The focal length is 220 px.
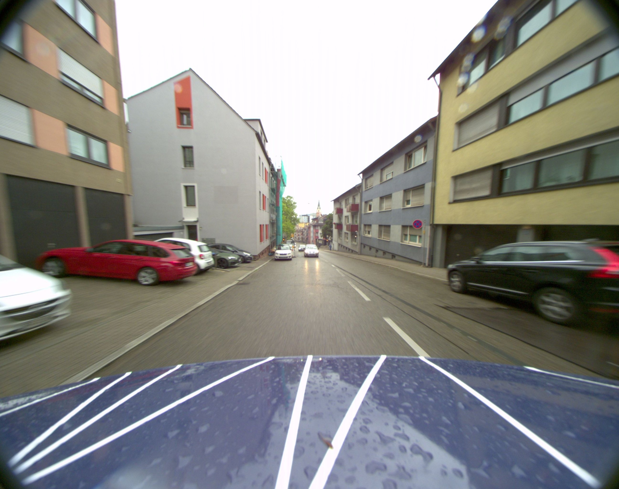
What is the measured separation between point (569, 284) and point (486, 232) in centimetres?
724

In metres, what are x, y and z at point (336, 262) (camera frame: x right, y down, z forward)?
(2.18, 1.31, 18.47)

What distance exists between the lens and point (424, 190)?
1480 cm

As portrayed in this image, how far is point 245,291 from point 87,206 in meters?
7.98

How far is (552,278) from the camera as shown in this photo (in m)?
4.27

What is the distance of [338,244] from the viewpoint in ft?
144

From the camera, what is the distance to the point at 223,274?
11.6 metres

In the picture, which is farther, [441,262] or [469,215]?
[441,262]

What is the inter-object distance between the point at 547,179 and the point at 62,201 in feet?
58.1

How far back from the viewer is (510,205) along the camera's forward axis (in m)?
8.49

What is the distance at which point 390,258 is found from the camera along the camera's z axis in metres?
19.8

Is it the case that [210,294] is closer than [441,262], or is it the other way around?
[210,294]

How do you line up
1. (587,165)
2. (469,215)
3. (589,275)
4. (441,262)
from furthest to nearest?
(441,262), (469,215), (587,165), (589,275)

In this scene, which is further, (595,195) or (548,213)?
(548,213)

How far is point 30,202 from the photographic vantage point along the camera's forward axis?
723cm

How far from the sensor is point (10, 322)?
3.10 meters

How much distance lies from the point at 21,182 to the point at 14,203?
27.1 inches

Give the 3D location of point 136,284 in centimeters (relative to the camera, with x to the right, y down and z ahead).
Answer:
(-618, 133, 773)

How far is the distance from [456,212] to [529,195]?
11.7ft

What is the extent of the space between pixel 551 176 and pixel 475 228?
140 inches

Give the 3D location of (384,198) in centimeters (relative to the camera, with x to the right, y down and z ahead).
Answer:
(727, -473, 2132)

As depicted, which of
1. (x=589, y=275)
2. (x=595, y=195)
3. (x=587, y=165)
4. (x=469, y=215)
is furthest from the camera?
(x=469, y=215)

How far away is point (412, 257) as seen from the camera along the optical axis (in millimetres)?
15963
